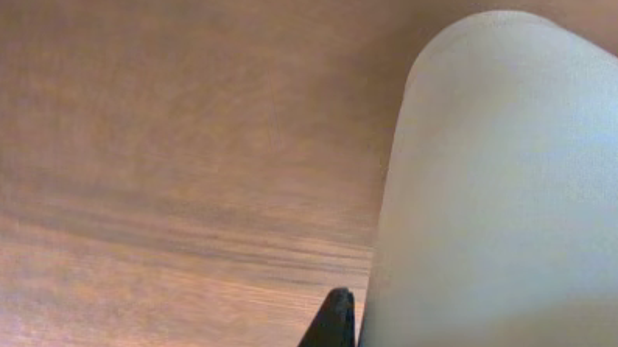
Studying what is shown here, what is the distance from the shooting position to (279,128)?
35.1 cm

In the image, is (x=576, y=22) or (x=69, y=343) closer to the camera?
(x=69, y=343)

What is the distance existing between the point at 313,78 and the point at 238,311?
0.166 meters

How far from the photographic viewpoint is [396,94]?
1.183ft

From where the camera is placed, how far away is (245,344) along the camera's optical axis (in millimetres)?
354

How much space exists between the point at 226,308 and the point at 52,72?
18.8 cm

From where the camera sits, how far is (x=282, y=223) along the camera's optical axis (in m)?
0.354

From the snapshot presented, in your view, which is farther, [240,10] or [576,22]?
[576,22]

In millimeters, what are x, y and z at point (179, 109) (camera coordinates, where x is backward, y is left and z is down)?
(-342, 84, -43)

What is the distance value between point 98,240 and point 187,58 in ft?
0.423

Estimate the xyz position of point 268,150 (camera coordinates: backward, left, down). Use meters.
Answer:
(-0.351, 0.026, -0.016)

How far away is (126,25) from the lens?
336mm

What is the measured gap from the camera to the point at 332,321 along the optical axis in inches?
3.13

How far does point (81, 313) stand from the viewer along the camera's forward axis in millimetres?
341

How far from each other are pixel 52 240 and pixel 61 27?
0.134 meters

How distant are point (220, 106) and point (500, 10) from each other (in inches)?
8.78

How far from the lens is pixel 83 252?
1.113 feet

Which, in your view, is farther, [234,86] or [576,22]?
[576,22]

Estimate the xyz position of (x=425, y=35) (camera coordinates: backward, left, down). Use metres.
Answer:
(-0.362, -0.087, -0.103)

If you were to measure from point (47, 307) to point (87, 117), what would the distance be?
4.72 inches

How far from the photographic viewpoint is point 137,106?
13.35 inches
